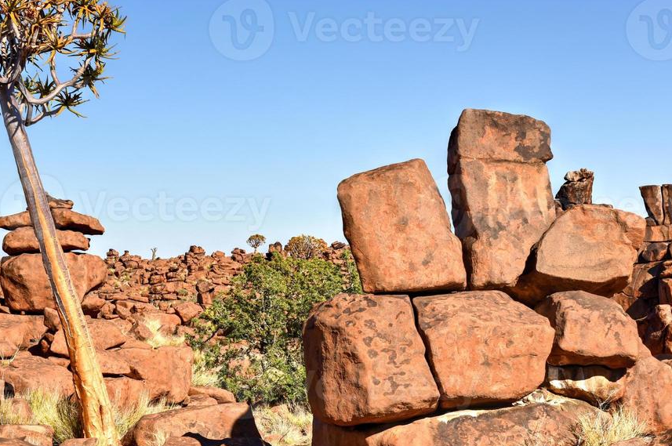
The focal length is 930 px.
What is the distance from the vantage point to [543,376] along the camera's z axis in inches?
383

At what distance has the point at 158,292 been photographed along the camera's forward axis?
3204 centimetres

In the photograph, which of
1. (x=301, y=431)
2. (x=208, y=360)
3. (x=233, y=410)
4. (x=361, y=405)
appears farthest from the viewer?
(x=208, y=360)

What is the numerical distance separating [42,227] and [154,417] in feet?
10.2

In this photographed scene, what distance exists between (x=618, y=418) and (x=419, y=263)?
257 cm

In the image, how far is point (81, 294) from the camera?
64.8 ft

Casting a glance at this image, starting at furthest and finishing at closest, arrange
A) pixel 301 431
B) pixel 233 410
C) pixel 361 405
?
pixel 301 431 > pixel 233 410 > pixel 361 405

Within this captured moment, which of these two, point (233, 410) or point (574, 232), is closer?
point (574, 232)

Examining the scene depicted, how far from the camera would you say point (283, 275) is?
785 inches

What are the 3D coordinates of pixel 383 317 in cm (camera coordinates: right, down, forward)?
(46, 94, 921)

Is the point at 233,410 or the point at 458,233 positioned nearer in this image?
the point at 458,233

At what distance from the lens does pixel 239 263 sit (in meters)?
40.2

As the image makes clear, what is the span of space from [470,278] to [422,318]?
1.02 meters

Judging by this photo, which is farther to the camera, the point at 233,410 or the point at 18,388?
the point at 18,388

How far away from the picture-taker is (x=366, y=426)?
30.9 feet

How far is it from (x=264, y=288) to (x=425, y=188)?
1004cm

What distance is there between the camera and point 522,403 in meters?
9.77

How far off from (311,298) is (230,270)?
18.8 m

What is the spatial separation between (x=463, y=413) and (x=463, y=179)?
2517 mm

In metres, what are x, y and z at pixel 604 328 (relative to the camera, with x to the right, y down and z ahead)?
(2.87, 1.13, 10.08)

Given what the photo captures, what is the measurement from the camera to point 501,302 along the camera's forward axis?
9.86 meters

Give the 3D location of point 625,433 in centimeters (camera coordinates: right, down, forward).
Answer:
(290, 212, 949)

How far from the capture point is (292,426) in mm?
15140
